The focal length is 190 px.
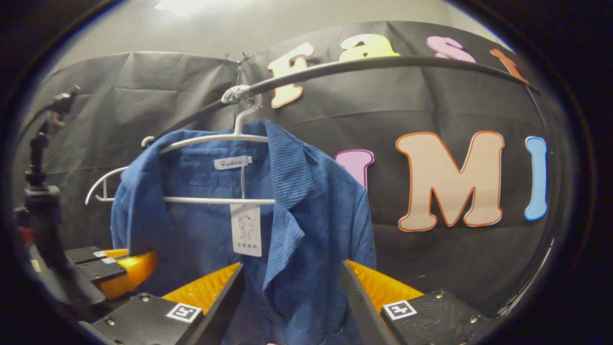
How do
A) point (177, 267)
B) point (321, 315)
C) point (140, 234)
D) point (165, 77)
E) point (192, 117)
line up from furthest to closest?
1. point (165, 77)
2. point (192, 117)
3. point (321, 315)
4. point (177, 267)
5. point (140, 234)

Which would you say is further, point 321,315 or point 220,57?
point 220,57

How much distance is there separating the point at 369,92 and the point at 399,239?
0.530m

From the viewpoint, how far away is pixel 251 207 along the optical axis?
0.742 feet

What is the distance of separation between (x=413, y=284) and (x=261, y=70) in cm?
122.6

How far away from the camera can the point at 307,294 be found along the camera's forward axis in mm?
216

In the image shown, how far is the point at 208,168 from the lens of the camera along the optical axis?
0.227m

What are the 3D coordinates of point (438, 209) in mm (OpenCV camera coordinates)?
(366, 104, 409)

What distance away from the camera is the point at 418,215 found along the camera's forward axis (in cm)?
43.7

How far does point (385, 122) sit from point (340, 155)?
18.5cm

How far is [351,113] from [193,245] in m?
0.583

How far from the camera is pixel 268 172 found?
9.81 inches

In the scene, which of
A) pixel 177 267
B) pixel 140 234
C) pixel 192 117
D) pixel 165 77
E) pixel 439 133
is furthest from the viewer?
pixel 165 77

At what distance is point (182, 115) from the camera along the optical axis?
25.65 inches

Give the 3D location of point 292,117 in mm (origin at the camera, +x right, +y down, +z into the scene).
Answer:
(-51, -244, 693)

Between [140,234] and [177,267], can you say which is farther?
[177,267]

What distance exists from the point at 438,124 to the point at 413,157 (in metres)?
0.152

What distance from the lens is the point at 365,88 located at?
21.84 inches

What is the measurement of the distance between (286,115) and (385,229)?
591mm

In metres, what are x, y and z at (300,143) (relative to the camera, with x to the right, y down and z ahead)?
(-0.007, -0.043, 0.240)

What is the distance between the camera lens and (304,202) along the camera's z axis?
0.238m

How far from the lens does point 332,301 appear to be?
240mm

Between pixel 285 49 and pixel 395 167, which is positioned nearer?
pixel 395 167
